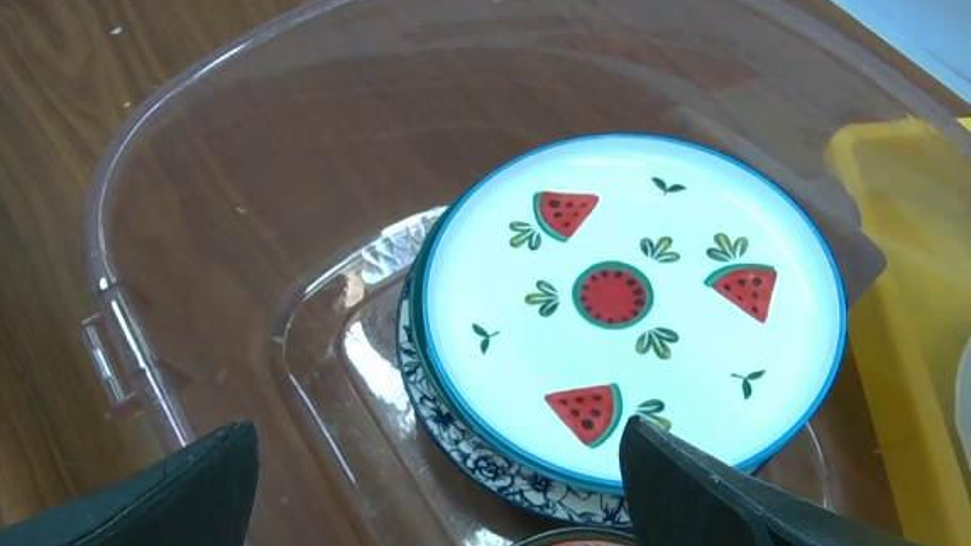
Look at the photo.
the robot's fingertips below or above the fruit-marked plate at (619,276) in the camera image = below
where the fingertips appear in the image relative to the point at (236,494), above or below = above
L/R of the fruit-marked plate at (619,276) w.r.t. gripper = right
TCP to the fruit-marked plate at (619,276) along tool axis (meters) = 0.174
